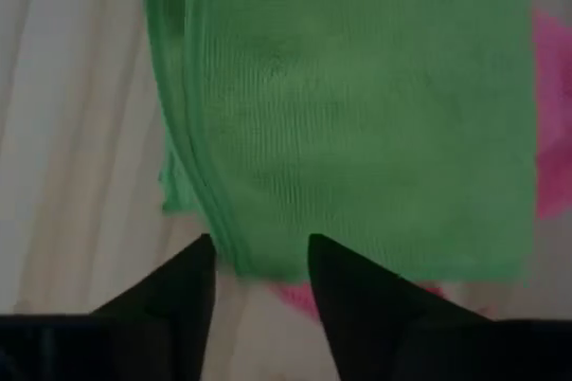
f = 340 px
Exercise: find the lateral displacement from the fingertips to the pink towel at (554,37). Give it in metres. right by 0.139m
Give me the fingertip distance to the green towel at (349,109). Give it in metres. 0.090m
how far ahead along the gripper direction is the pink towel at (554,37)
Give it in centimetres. 7.9cm
